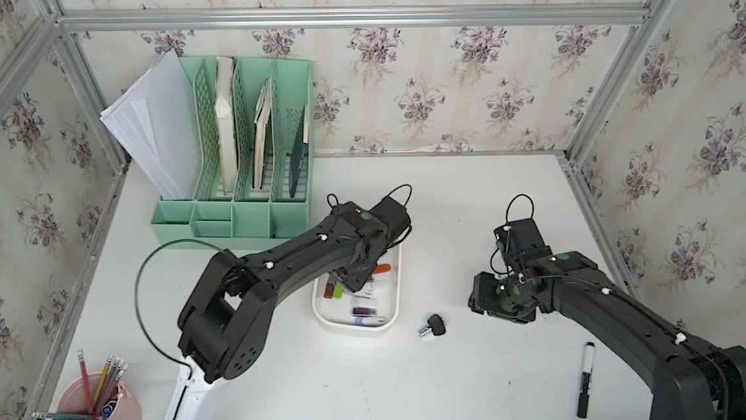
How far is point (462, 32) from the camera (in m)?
1.038
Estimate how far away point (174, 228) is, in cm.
100.8
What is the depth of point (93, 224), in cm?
113.9
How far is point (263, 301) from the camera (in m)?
0.515
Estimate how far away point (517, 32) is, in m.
1.037
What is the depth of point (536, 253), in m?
0.708
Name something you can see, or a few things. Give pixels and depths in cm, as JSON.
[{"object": "pink pen cup", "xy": [96, 409], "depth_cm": 77.6}, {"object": "white book in organizer", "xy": [224, 107], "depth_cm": 94.5}, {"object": "beige notebook in organizer", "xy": [266, 99], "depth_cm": 104.1}, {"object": "white paper stack", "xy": [156, 122], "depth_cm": 96.5}, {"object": "aluminium frame rail", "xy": [531, 15], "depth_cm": 98.0}]
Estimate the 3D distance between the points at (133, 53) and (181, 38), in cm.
11.3
